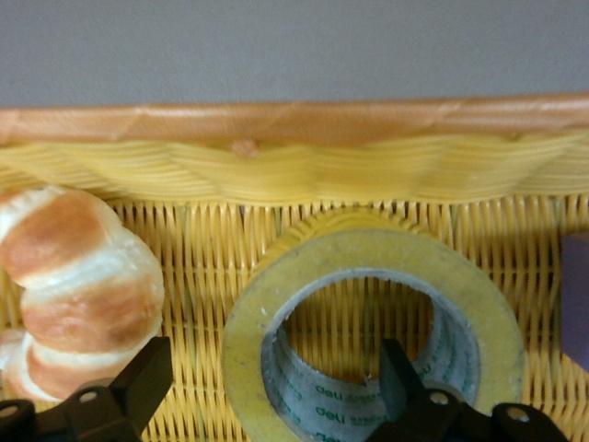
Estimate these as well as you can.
Relative to the end effector, the croissant falls on the left.
The left/right displacement of the tray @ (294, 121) relative to the tool tip is 1.0 cm right.
Aiming the tool tip at the tape without moving forward requires 3.5 cm right and 5.6 cm up.
